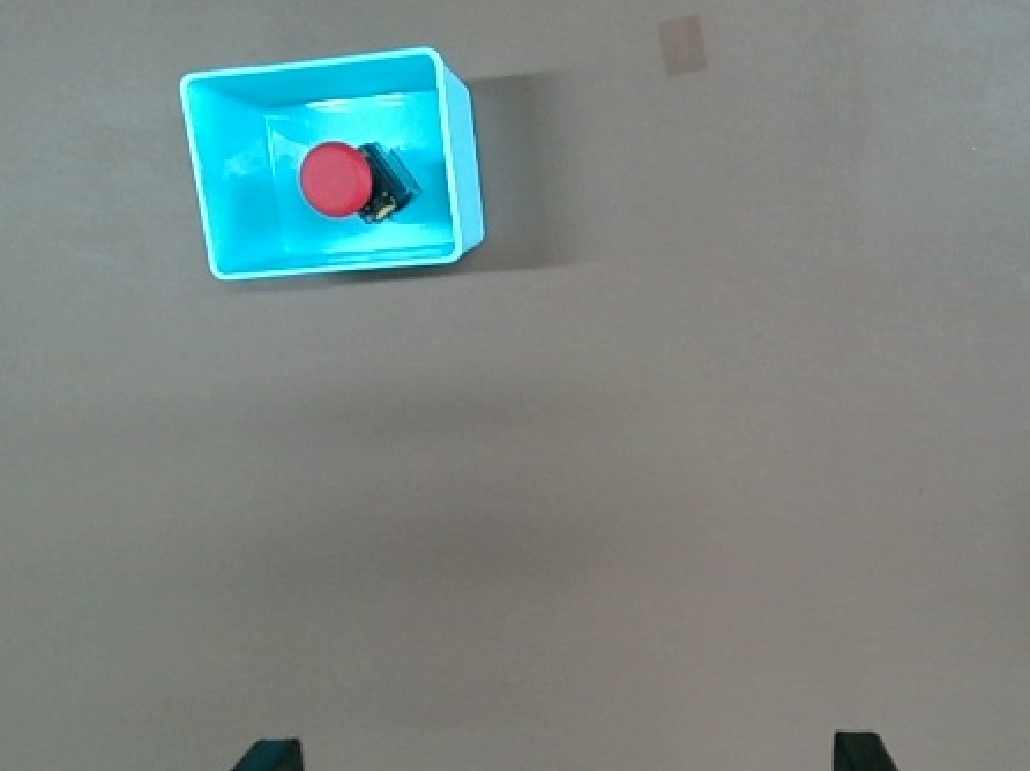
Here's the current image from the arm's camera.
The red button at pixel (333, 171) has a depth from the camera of 46cm.
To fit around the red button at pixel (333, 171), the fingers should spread 4cm.
